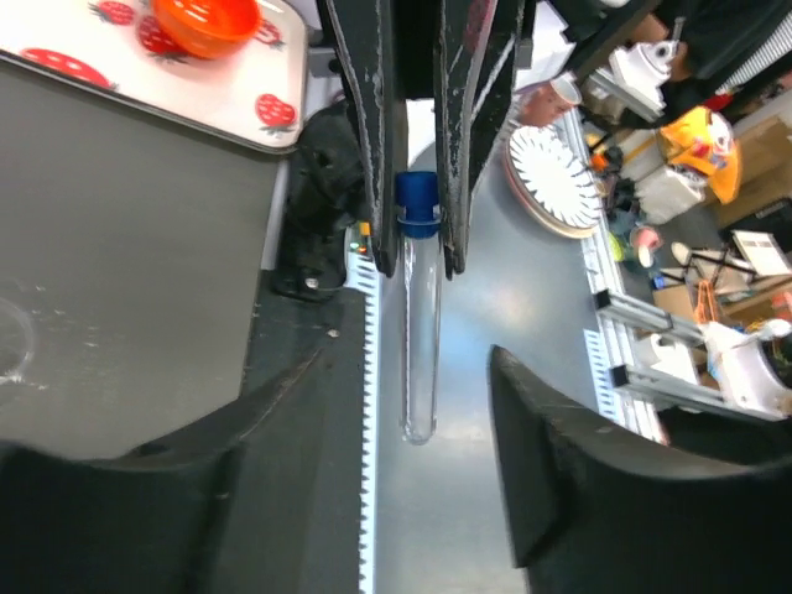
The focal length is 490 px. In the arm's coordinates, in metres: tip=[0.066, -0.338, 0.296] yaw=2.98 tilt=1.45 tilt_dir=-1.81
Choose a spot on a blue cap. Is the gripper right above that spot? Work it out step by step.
Blue cap: at (420, 204)
Where the gripper would land: (405, 359)
Offset right in the image ≈ -0.019 m (as if seen from straight overhead; perspective puts the point's pixel right of the landing spot)
Offset up in the image ≈ 0.022 m
Image right, in the arm's axes = (cos(yaw), sin(yaw)) = (cos(2.98), sin(2.98)) = (-0.987, 0.161)
Image up, in the arm's axes = (-sin(yaw), cos(yaw)) = (-0.161, -0.987)
Move = offset right × image right + offset up × image up = -0.019 × (-0.987, 0.161) + 0.022 × (-0.161, -0.987) = (0.015, -0.025) m
New position = tip + move = (0.066, -0.338) + (0.015, -0.025) = (0.081, -0.363) m
Distance to move = √(0.015² + (-0.025)²) = 0.029 m
Lined up (within 0.02 m)? 0.029 ≥ 0.02, so no
